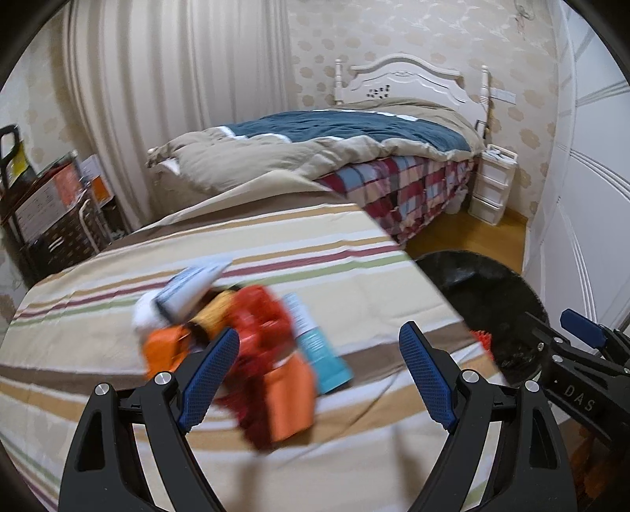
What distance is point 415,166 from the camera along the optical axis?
30.29 inches

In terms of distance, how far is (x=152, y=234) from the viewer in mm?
335

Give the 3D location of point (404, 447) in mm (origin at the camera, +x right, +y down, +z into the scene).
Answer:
(57, 117, 115)

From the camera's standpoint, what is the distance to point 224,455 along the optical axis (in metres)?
0.114

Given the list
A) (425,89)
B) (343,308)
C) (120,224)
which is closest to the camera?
(343,308)

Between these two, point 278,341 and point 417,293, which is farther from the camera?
point 417,293

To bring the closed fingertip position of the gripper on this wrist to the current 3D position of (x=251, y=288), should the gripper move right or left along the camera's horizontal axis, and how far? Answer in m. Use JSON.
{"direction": "left", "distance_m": 0.048}

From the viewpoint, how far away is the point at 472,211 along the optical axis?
1.552 m

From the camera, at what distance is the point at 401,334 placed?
0.362 feet

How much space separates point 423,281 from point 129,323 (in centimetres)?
31.6

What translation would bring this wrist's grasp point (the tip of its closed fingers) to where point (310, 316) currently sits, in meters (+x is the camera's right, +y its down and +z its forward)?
(-0.005, 0.010, 0.075)

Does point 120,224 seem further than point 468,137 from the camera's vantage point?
Yes

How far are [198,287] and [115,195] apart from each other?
179.1cm

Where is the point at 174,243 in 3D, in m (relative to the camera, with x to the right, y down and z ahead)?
(-0.208, -0.031, 0.310)

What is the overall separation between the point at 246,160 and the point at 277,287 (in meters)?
0.357

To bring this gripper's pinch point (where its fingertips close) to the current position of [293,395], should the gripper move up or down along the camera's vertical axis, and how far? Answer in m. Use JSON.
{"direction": "down", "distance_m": 0.047}

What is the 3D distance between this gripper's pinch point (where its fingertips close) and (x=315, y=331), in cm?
5.4

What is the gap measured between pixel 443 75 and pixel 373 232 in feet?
6.818

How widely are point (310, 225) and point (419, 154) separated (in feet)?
2.096

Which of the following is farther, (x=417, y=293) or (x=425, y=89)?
(x=425, y=89)

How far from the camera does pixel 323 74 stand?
201.1cm

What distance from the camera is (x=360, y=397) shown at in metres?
0.146

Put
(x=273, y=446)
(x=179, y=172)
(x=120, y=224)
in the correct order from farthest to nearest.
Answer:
(x=120, y=224), (x=179, y=172), (x=273, y=446)

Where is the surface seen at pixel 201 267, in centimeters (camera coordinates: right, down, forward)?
(-10.3, 0.2, 20.0)

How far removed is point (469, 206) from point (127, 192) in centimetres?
265.0

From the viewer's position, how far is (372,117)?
4.254 feet

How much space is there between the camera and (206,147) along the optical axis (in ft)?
2.093
